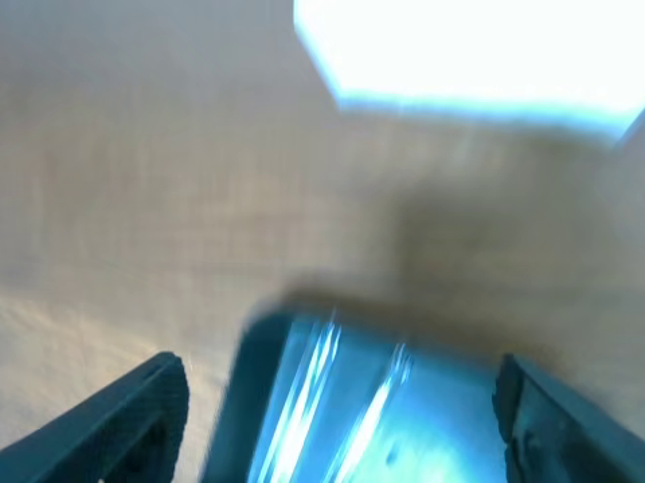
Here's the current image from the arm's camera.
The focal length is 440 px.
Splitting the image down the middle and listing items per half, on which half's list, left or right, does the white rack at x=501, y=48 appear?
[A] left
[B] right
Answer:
B
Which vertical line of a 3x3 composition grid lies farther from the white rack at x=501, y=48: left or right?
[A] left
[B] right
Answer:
A
